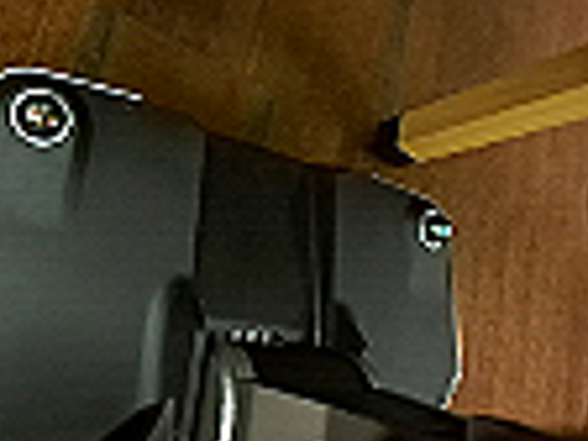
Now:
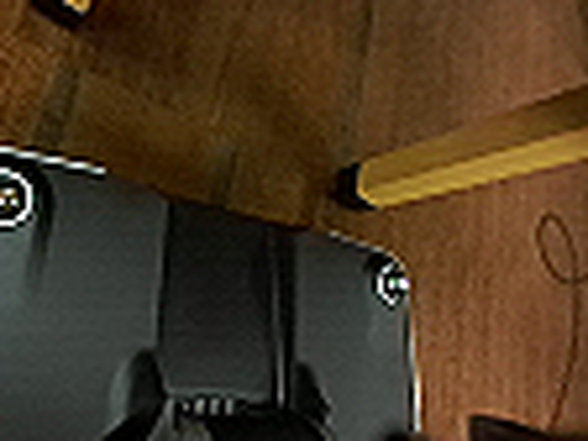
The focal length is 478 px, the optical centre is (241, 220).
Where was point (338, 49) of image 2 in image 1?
out of view
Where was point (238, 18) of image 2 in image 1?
out of view
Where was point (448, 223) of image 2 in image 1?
[493, 181]
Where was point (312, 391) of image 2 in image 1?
[349, 327]
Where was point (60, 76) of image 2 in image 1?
[96, 17]
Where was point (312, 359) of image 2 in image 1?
[350, 299]
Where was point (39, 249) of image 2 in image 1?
[77, 171]
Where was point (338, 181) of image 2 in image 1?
[377, 134]
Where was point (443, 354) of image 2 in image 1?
[481, 317]
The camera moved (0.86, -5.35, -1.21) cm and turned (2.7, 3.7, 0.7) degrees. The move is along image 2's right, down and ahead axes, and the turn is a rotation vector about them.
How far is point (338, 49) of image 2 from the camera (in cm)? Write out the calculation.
Same point in image 1: out of view, so can't triangulate
Depth: about 118.6 cm
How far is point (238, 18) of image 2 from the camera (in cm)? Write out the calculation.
Same point in image 1: out of view, so can't triangulate
Depth: about 102.7 cm
